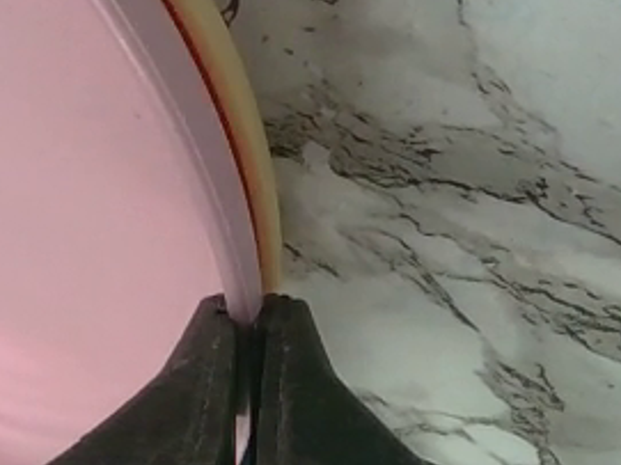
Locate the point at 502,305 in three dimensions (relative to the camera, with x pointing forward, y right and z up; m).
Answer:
(0.179, 0.038, -0.014)

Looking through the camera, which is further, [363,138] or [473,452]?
[473,452]

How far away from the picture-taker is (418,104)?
6.22 inches

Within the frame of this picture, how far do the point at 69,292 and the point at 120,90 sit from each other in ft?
0.18

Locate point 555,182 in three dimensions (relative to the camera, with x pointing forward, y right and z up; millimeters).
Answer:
(157, 43, 9)

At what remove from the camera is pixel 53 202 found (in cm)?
17.5

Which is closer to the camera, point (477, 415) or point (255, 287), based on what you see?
point (255, 287)

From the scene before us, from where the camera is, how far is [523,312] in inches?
7.02

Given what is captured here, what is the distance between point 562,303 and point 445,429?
0.05 meters

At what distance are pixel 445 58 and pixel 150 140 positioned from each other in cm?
5.2

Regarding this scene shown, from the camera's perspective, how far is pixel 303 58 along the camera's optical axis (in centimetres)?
16.1

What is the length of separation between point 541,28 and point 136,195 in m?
0.07

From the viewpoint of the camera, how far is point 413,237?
0.581ft

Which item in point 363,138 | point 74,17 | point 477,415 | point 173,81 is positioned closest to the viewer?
point 173,81

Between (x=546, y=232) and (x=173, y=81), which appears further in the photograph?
(x=546, y=232)

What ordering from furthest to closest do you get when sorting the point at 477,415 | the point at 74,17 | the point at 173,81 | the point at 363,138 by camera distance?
1. the point at 477,415
2. the point at 363,138
3. the point at 74,17
4. the point at 173,81

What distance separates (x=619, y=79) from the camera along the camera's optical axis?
0.14m

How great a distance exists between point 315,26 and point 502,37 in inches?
1.29

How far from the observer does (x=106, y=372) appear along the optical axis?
0.20 metres

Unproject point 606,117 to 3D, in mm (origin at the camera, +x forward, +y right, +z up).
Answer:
(146, 48, 19)

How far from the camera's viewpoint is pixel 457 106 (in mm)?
155

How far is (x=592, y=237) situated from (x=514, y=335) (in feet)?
0.10

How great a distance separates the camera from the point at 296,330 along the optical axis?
0.417 feet
